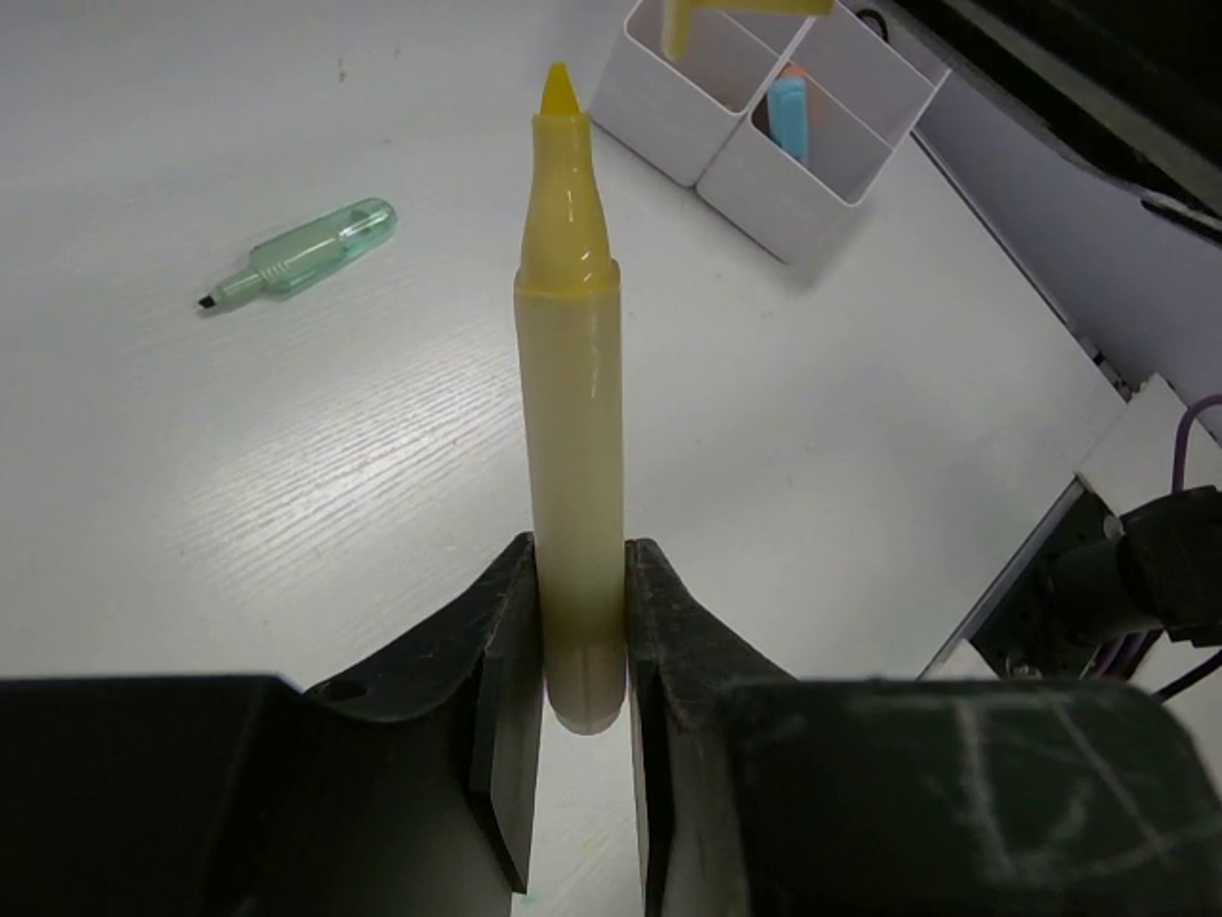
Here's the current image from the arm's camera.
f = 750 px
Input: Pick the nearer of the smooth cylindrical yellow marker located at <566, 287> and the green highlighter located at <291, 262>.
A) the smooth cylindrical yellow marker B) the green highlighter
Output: A
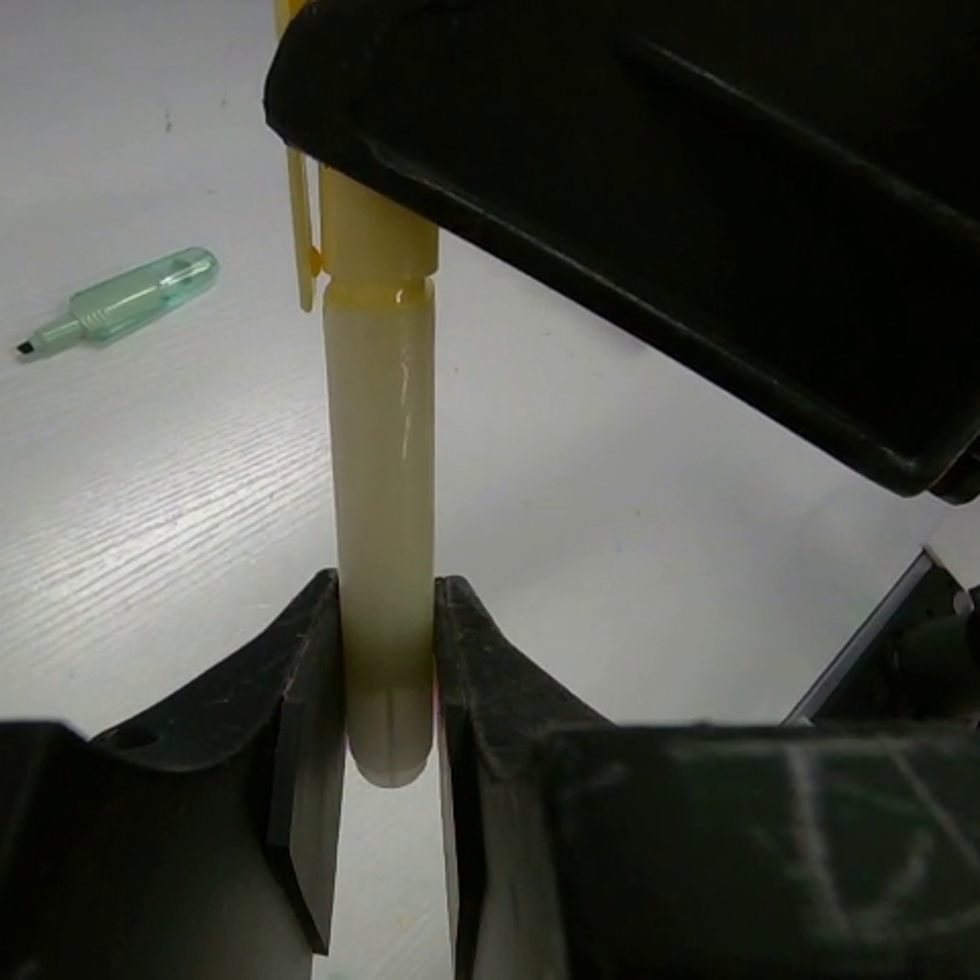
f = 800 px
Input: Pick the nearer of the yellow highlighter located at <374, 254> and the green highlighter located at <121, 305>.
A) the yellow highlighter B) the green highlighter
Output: A
